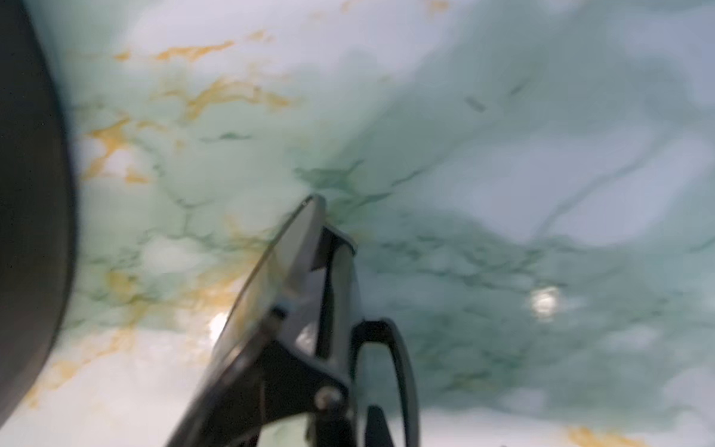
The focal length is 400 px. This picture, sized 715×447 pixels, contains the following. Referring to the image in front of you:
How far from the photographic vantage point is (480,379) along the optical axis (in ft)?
0.353

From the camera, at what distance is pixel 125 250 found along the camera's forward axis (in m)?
0.106

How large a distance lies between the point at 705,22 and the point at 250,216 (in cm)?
10.5

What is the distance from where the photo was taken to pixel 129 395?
0.117m

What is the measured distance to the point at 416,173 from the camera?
0.095 meters

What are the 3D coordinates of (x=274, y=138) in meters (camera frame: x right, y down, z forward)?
(-0.020, -0.020, 0.095)

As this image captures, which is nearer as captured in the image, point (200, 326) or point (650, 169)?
point (650, 169)

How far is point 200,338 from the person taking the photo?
111 millimetres

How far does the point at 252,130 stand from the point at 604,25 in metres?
0.079

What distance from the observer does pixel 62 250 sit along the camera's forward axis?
0.327 feet

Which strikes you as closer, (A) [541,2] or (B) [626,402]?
(A) [541,2]

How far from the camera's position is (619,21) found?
8.3cm

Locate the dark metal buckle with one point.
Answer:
(292, 330)

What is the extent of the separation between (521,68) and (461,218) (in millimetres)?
33

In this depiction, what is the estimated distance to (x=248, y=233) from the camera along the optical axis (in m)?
0.102

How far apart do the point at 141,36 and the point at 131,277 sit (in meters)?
0.059

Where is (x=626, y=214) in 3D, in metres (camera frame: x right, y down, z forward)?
(0.060, -0.002, 0.093)
